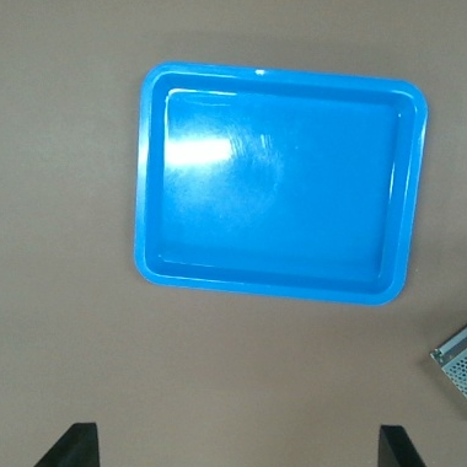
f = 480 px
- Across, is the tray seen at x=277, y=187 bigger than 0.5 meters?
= Nope
